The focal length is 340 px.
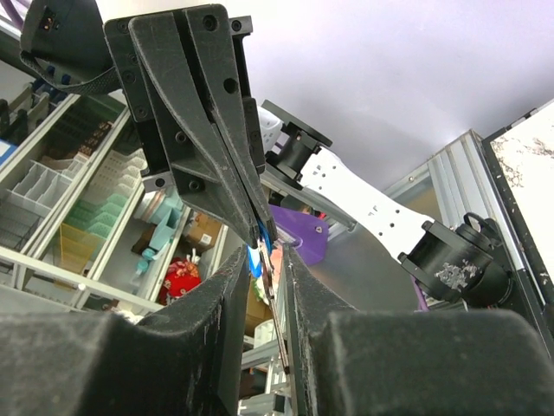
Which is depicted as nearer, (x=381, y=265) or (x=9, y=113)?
(x=381, y=265)

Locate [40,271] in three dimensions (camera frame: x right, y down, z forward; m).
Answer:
(-1.158, 0.299, 1.626)

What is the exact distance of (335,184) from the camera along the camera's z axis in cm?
46.4

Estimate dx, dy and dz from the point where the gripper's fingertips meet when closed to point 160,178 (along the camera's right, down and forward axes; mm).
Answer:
(-68, -39, 62)

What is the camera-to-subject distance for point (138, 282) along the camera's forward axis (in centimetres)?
222.9

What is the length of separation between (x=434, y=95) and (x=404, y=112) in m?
0.054

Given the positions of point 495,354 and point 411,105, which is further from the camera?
point 411,105

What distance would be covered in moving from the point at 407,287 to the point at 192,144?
490mm

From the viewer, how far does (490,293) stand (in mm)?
412

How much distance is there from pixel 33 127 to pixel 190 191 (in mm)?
2476

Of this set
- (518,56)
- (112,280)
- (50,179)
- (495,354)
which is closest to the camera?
(495,354)

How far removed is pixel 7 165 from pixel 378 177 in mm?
1961

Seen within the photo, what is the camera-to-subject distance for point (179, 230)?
2193 mm

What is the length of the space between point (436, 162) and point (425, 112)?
0.351 feet

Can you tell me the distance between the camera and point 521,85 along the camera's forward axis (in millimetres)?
528

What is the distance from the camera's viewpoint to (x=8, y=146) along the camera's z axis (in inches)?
72.76

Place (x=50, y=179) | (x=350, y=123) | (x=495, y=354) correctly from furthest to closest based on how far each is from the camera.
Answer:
1. (x=50, y=179)
2. (x=350, y=123)
3. (x=495, y=354)

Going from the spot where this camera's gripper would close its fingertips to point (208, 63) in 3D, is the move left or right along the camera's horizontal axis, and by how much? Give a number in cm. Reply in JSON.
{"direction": "left", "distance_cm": 2.9}

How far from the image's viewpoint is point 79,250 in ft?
6.009

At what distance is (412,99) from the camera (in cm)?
57.5

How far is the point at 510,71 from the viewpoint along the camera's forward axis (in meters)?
0.515

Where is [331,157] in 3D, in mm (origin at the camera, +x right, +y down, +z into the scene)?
(73, -73, 474)

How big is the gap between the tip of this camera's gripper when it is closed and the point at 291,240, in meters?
0.672

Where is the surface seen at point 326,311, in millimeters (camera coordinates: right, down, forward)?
(11, 24, 81)

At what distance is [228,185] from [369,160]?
1.901 ft

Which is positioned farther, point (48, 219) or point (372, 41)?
point (48, 219)

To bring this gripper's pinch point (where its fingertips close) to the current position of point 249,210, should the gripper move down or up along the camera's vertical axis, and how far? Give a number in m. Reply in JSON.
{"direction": "up", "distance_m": 0.020}
